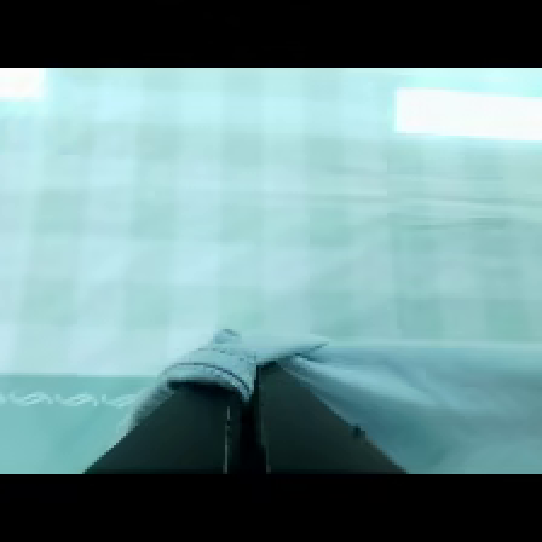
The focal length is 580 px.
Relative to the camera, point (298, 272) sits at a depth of 499 mm.
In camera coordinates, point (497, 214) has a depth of 535 mm.
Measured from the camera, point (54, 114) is 522 mm away.
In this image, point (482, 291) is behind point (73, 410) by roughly 69 mm.
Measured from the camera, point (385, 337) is 486 mm away.
